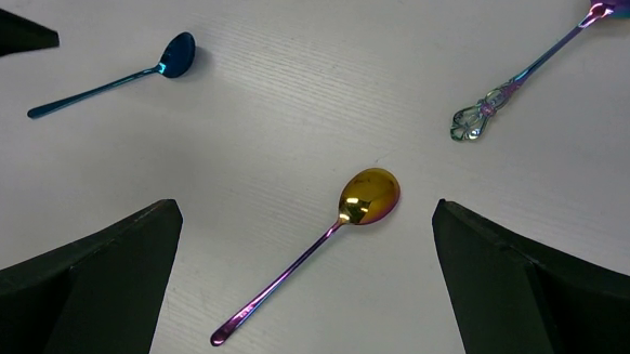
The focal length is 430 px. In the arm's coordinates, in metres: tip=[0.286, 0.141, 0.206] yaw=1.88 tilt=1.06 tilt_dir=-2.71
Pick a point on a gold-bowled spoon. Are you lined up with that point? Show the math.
Gold-bowled spoon: at (368, 196)
Where the gripper would land if lowered straight down: (362, 221)
Gap right in the image ≈ 0.005 m
Gap up in the image ≈ 0.019 m
Image right, in the arm's axes = (cos(yaw), sin(yaw)) = (cos(1.88), sin(1.88)) = (-0.304, 0.953)
Image up, in the arm's axes = (-sin(yaw), cos(yaw)) = (-0.953, -0.304)
Move = gap right · image right + gap up · image up = 0.005 · (-0.304, 0.953) + 0.019 · (-0.953, -0.304) = (-0.020, -0.001) m
Goal = tip + move = (0.286, 0.141) + (-0.020, -0.001) = (0.266, 0.140) m
Length of the move = √((-0.020)² + (-0.001)²) = 0.02002 m
Lined up (within 0.02 m)? 0.02002 ≥ 0.02, so no
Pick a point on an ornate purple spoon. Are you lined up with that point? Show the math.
Ornate purple spoon: at (551, 54)
Where the gripper would land if lowered straight down: (362, 221)
Gap right in the image ≈ 0.148 m
Gap up in the image ≈ 0.124 m
Image right, in the arm's axes = (cos(yaw), sin(yaw)) = (cos(1.88), sin(1.88)) = (-0.304, 0.953)
Image up, in the arm's axes = (-sin(yaw), cos(yaw)) = (-0.953, -0.304)
Move = gap right · image right + gap up · image up = 0.148 · (-0.304, 0.953) + 0.124 · (-0.953, -0.304) = (-0.163, 0.103) m
Goal = tip + move = (0.286, 0.141) + (-0.163, 0.103) = (0.123, 0.244) m
Length of the move = √((-0.163)² + 0.103²) = 0.193 m
Lined up (within 0.02 m)? 0.193 ≥ 0.02, so no
